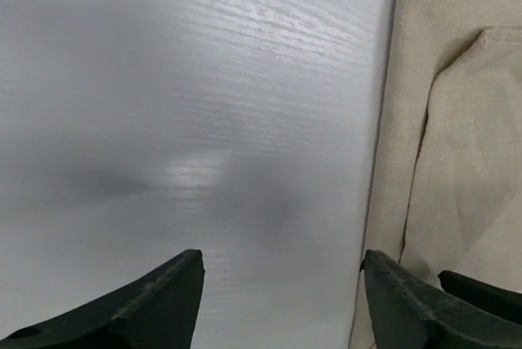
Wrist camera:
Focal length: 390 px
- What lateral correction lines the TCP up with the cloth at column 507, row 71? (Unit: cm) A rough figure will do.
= right 14
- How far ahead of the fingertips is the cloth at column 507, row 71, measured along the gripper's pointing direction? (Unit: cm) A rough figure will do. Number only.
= 14
